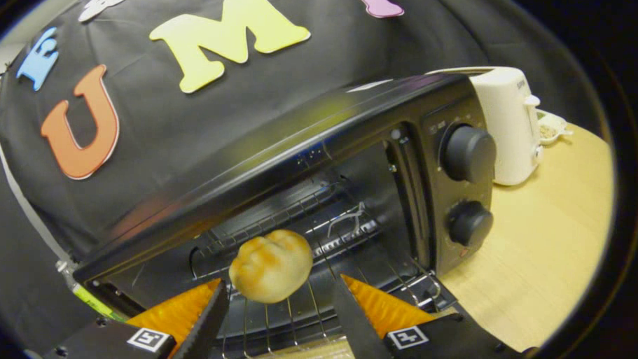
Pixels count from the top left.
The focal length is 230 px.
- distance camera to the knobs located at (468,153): 10 cm
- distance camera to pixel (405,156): 11 cm
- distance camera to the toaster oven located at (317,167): 9 cm
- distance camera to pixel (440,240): 14 cm
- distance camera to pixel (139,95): 39 cm
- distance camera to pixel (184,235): 9 cm
